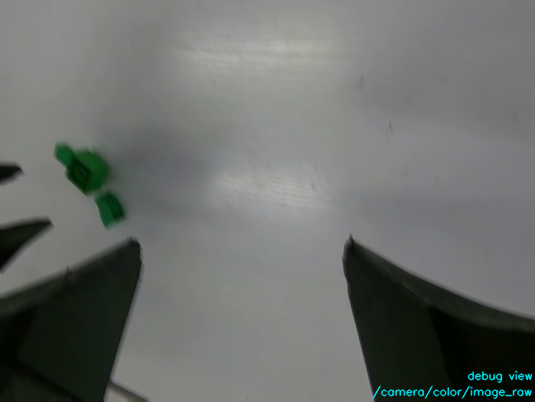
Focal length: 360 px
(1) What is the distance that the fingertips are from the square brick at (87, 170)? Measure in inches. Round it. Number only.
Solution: 10
